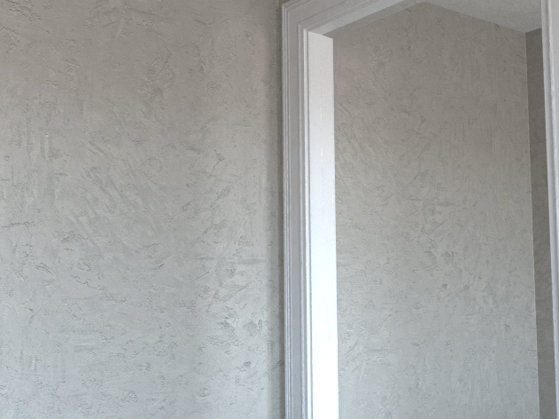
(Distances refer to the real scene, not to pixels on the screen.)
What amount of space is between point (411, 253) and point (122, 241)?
201cm

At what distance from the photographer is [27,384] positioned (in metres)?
3.62

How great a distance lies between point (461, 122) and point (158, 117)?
236 centimetres

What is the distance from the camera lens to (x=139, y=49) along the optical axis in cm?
410

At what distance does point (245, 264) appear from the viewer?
435 centimetres

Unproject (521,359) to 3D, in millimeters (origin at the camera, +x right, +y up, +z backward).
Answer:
(1771, -1104, -5663)

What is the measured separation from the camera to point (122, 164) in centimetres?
398

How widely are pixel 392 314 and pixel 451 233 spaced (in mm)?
781

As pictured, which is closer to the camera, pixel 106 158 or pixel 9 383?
pixel 9 383

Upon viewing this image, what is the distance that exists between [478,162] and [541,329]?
1.36m

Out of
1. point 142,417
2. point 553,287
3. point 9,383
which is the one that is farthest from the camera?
point 142,417

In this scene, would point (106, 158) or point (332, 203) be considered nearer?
point (106, 158)

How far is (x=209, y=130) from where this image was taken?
14.1 feet

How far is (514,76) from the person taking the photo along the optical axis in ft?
19.4

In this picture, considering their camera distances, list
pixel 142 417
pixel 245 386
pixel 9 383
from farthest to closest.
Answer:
pixel 245 386
pixel 142 417
pixel 9 383

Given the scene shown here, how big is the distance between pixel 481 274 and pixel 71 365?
9.77 ft

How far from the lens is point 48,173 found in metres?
3.76

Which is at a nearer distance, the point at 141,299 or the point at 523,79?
the point at 141,299

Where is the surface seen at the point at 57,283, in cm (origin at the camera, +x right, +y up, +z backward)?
(-104, -35, -374)

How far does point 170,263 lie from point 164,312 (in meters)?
0.25

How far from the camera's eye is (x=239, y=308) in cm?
430

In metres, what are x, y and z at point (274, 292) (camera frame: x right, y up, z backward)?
(-0.03, -0.47, -4.44)

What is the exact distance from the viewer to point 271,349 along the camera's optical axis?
4.40 meters
